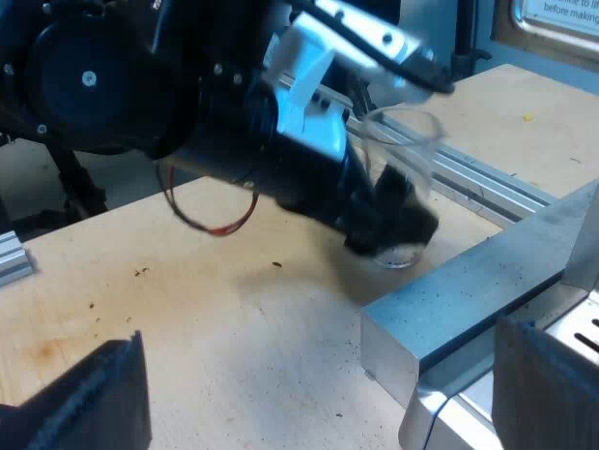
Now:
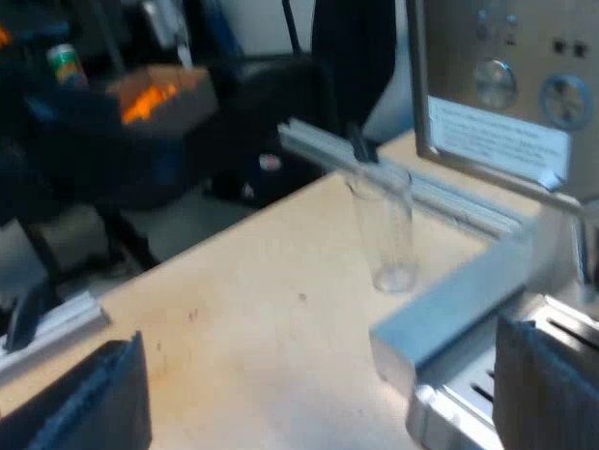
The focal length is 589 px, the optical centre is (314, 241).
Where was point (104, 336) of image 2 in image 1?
[27, 285]
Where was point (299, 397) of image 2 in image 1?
[262, 386]
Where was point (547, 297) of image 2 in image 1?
[593, 294]
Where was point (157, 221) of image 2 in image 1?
[121, 179]
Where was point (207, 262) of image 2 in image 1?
[166, 214]
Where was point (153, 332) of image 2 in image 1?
[87, 288]
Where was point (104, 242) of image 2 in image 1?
[61, 195]
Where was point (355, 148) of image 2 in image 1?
[355, 105]
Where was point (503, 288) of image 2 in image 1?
[534, 278]
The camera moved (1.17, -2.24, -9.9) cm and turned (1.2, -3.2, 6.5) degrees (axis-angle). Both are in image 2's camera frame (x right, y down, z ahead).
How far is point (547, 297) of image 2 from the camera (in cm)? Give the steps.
Match in image 1: (593, 294)
Lens distortion: small
Without the rotation = (593, 294) rotated by (-1.2, 3.2, -6.5) degrees = (640, 273)
Shift in x = 640 − 547 = 93 px
Pixels from centre = 640 − 314 = 326 px
Depth = (focal length × move right − pixels from centre × move ahead) / shift = (589 × 1.17 − 326 × (-9.9)) / 93 = (689.13 − (-3227.4)) / 93 = 3916.53 / 93 = 42.1 cm
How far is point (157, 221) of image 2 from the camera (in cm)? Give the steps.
Match in image 1: (121, 179)
Lens distortion: small
Without the rotation = (121, 179) rotated by (-1.2, 3.2, -6.5) degrees = (152, 212)
Shift in y = 212 − 221 = -9 px, too small to triangulate
Depth by eye ≈ 212.2 cm
